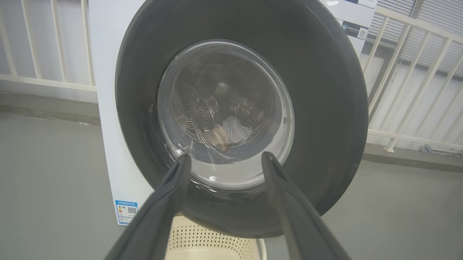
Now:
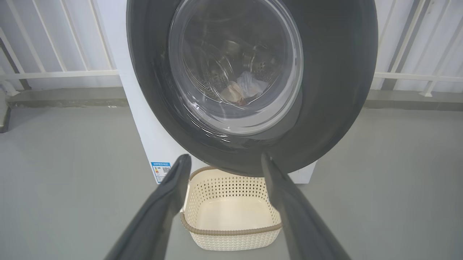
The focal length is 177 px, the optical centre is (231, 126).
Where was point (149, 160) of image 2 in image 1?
[114, 197]
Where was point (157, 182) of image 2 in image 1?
[118, 223]
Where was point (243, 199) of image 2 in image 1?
[214, 251]
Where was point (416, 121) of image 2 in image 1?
[381, 175]
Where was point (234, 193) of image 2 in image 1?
[205, 243]
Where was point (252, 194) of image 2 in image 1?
[225, 245]
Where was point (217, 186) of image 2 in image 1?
[187, 234]
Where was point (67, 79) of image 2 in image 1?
[39, 87]
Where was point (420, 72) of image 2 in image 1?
[384, 129]
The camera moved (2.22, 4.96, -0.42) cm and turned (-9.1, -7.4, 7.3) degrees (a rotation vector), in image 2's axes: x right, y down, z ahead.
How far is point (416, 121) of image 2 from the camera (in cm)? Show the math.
Match in image 1: (381, 175)
Lens distortion: too large to triangulate
Estimated depth ≈ 109.5 cm
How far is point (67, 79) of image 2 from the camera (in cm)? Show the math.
Match in image 1: (39, 87)
Lens distortion: too large to triangulate
Estimated depth ≈ 123.1 cm
